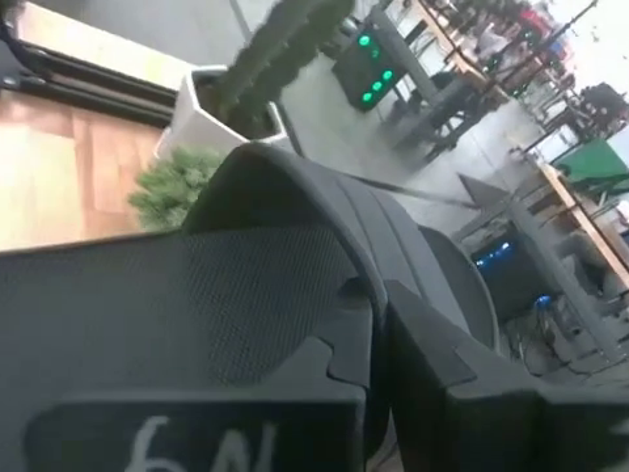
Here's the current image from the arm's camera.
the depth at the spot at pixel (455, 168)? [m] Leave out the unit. 3.96
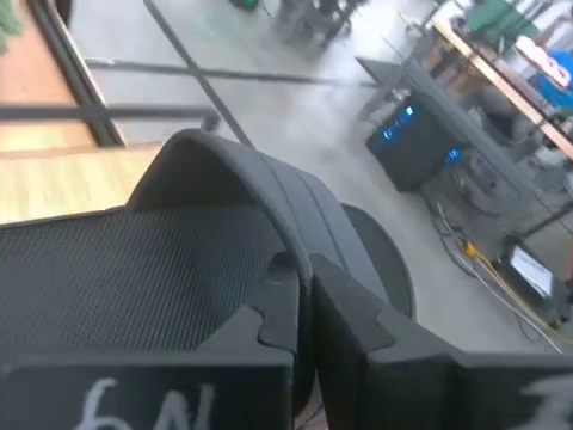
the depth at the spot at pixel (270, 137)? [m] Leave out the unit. 2.25
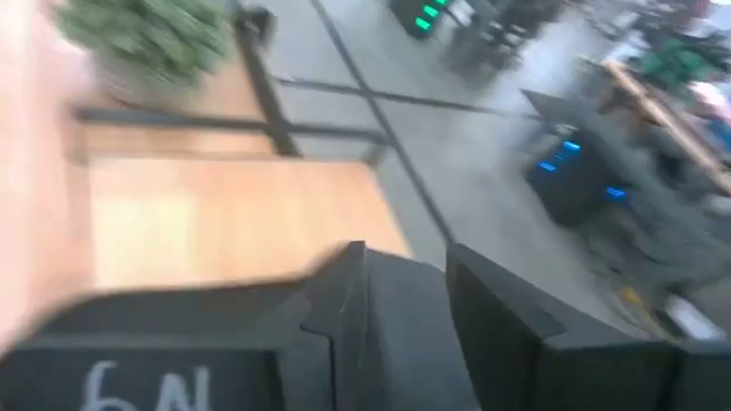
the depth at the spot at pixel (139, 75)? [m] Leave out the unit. 0.36
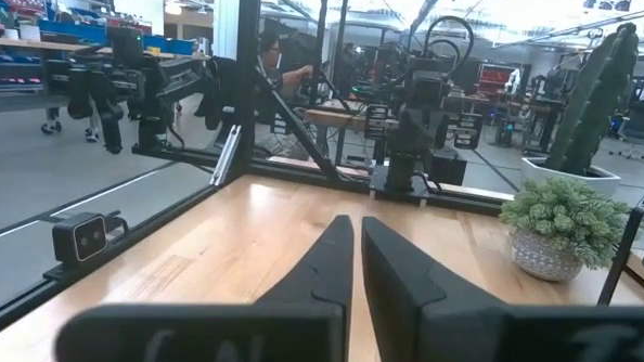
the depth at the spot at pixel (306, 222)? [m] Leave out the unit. 0.60
